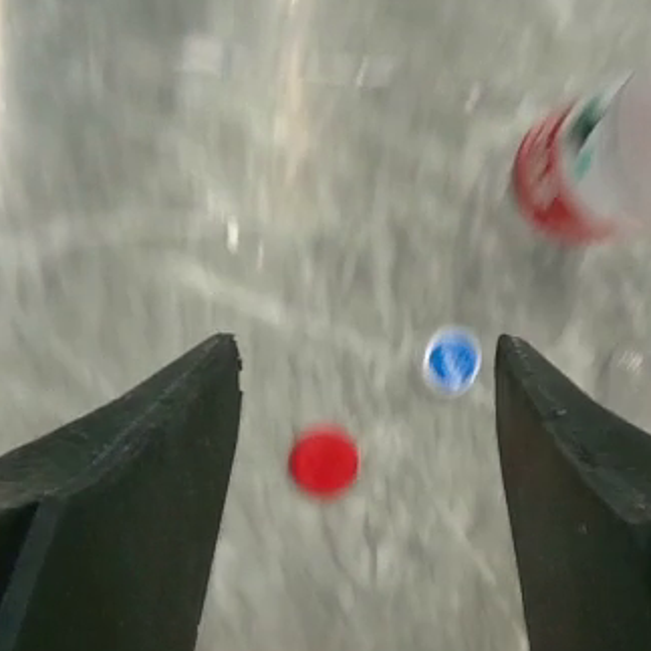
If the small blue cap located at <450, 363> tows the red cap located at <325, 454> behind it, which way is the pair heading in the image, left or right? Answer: right
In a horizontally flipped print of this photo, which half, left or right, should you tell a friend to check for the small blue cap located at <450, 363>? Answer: left
